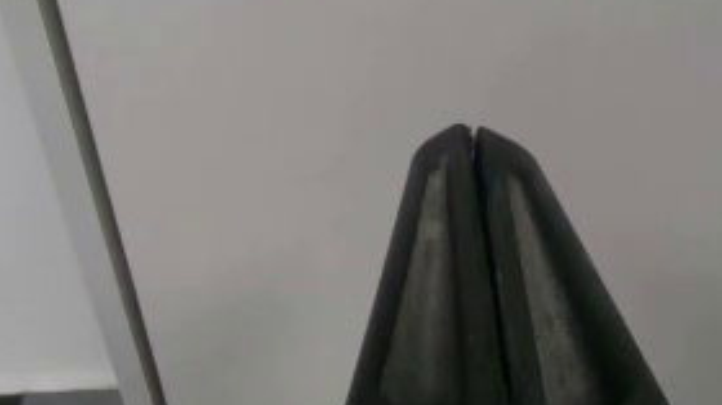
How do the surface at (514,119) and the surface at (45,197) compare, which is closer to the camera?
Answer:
surface at (514,119)
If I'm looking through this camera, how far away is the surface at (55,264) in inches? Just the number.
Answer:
21.2
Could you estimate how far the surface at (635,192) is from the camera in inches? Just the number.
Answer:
9.5
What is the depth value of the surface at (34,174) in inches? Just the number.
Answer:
19.4
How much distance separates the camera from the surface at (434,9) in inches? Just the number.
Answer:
8.1
